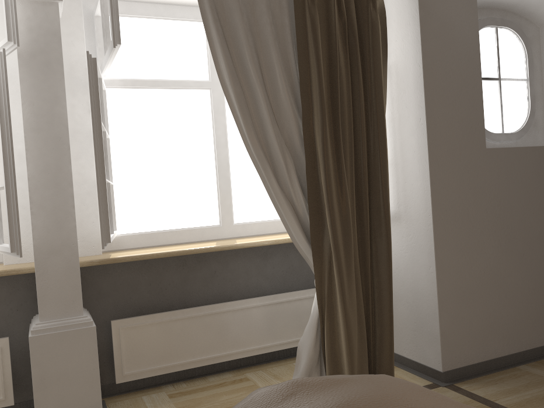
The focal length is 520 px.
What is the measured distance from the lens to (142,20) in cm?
319

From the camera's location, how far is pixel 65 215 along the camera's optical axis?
2.51m

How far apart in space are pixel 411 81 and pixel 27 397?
269cm

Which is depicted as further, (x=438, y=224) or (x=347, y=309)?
(x=438, y=224)

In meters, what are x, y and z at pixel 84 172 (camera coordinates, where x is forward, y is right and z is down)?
(2.89, -1.05, -0.18)

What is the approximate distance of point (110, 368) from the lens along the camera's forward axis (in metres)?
2.94

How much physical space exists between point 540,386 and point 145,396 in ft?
6.86

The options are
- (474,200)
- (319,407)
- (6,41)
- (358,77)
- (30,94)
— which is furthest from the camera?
(474,200)

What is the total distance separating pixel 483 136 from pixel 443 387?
138cm

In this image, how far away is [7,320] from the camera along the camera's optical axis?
2731mm

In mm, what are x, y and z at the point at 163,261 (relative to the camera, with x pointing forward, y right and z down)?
(3070, -647, 340)

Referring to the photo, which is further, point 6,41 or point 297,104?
point 297,104

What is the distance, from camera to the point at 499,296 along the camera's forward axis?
2950mm

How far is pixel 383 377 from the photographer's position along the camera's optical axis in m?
0.55

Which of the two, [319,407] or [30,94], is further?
[30,94]

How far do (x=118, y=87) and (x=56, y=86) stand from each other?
0.62 m

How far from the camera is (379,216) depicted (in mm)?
2724

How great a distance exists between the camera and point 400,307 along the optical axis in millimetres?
3068

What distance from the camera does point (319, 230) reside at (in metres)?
2.61

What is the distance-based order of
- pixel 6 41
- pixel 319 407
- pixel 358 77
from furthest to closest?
pixel 358 77
pixel 6 41
pixel 319 407

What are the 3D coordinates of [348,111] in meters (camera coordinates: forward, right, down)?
(2.71, 0.40, -0.49)

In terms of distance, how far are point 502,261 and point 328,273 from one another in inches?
42.9

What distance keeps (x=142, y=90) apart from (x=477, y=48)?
198 cm
